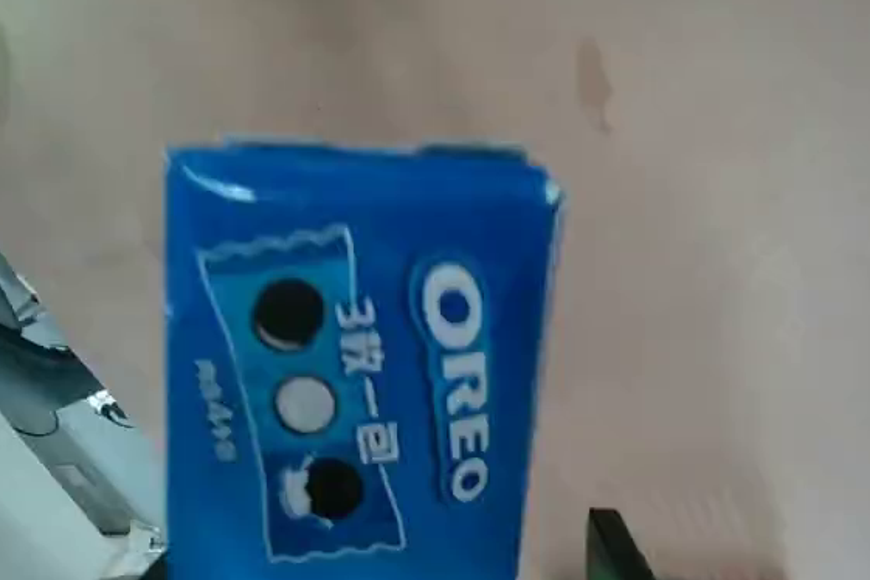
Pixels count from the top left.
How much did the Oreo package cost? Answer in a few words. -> Can't tell from the photo.
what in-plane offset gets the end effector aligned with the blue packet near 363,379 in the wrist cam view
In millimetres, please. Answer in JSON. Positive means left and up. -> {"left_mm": 2, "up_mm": 52}
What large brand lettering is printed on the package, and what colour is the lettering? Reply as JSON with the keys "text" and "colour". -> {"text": "OREO", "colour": "white"}
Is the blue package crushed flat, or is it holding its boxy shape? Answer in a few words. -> Holding its boxy shape.
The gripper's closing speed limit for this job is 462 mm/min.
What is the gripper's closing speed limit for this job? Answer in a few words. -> 462 mm/min.
